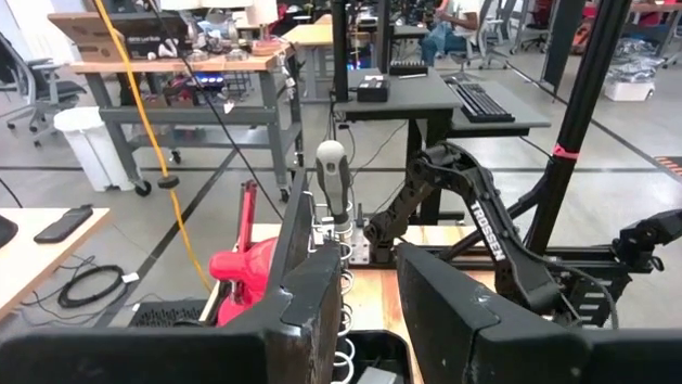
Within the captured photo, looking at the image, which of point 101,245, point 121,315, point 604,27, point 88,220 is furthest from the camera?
point 101,245

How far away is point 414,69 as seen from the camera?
1665 millimetres

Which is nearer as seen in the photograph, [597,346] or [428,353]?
[597,346]

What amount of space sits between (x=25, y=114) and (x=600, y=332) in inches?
242.72

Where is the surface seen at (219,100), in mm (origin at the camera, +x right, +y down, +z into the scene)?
(-806, -607, 2336)

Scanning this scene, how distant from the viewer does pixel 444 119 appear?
1.364 metres

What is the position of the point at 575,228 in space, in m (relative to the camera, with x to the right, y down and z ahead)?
(1.585, 0.246, 2.349)

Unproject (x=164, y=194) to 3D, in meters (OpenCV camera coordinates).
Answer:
(-1.527, 0.024, 3.029)

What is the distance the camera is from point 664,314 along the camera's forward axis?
5.790 ft

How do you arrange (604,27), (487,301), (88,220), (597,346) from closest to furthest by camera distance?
(597,346) → (487,301) → (604,27) → (88,220)

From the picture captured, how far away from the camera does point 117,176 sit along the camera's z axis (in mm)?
3058

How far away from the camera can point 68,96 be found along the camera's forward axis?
394.9 cm

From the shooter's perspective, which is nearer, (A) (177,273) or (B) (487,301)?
(B) (487,301)

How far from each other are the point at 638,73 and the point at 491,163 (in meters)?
2.948

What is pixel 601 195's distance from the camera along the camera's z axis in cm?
267.8

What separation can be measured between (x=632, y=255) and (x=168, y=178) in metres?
1.356

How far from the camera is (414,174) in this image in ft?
2.115

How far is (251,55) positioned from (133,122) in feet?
3.612

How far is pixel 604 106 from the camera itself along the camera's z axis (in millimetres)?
4423

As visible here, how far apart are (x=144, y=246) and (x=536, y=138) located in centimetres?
365.7

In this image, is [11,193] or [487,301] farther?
[11,193]

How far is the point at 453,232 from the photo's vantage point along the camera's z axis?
1018 mm

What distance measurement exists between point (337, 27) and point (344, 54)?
0.304 ft
